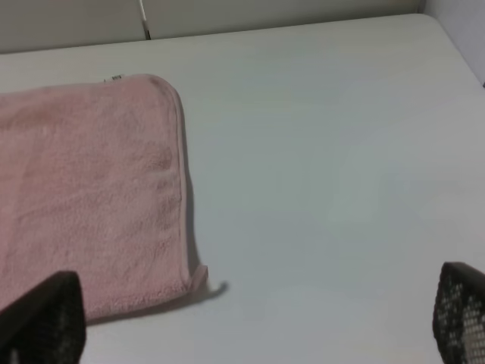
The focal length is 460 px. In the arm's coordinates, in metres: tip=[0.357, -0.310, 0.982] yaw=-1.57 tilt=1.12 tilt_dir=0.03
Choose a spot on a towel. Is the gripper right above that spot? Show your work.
Towel: at (83, 197)
Where the gripper would land: below the picture
Error right in the picture ≈ -0.174 m
Error up in the picture ≈ 0.234 m
Picture right, in the arm's axes = (cos(yaw), sin(yaw)) = (cos(-1.57), sin(-1.57)) = (0.001, -1.000)
Picture up, in the arm's axes = (-sin(yaw), cos(yaw)) = (1.000, 0.001)
Move = error right · picture right + error up · picture up = -0.174 · (0.001, -1.000) + 0.234 · (1.000, 0.001) = (0.234, 0.174) m
New position = tip + move = (0.357, -0.310) + (0.234, 0.174) = (0.591, -0.136) m
Length of the move = √(0.234² + 0.174²) = 0.292 m
Lined up (within 0.02 m)? 0.292 ≥ 0.02, so no
